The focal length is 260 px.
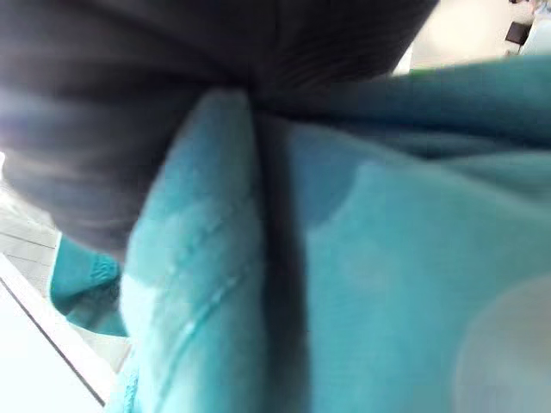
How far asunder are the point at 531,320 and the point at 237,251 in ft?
0.148

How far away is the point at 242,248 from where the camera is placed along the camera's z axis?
1.91 inches

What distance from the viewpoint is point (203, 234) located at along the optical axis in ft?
0.161

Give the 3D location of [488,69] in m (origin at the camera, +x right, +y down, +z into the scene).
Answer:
(0.038, -0.026, 0.043)

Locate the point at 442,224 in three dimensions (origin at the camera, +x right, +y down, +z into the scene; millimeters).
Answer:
(28, 1, 41)

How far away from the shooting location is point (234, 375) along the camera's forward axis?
44 mm

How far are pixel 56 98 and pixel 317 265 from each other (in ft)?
0.169

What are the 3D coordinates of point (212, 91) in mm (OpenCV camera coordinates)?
(-10, -22, 46)

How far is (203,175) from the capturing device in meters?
0.048

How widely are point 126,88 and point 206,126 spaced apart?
0.52 inches

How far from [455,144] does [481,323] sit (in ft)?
0.102

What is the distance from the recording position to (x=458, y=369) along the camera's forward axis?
0.036 m

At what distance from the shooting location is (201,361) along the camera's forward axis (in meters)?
0.046

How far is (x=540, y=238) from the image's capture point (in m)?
0.037

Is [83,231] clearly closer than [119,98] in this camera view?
No

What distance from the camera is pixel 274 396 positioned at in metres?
0.046

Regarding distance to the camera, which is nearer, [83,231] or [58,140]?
[58,140]

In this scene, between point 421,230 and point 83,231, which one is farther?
point 83,231

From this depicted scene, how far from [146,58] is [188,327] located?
0.145 ft

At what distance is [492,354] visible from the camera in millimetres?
36

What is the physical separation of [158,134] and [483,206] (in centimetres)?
5.7
